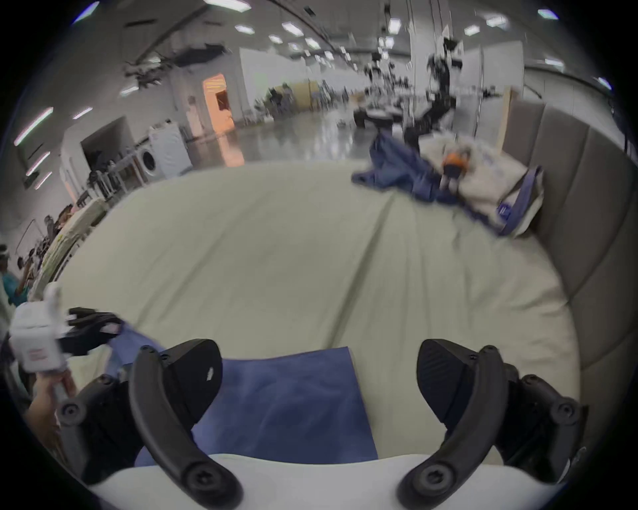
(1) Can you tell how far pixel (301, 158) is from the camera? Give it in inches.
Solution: 77.9 inches
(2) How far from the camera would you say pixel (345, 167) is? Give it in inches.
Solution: 20.7 inches
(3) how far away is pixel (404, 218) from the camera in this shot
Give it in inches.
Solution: 13.2 inches
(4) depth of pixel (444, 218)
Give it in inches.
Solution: 12.8 inches
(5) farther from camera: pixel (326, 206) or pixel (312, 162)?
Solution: Pixel (312, 162)
